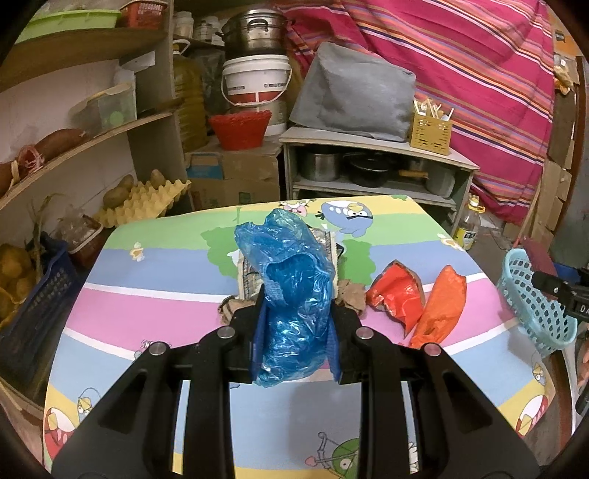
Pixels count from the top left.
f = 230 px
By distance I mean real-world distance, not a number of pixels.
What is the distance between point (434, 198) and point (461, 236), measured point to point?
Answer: A string stretched from point (434, 198) to point (461, 236) would measure 38 centimeters.
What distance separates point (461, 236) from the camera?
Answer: The estimated depth of point (461, 236) from the camera is 97 centimeters.
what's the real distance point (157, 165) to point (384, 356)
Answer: The actual distance between point (157, 165) and point (384, 356) is close to 91 centimeters.
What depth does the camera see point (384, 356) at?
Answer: Looking through the camera, point (384, 356) is about 6 centimeters away.
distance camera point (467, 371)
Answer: In camera coordinates, point (467, 371) has a depth of 17 centimeters.
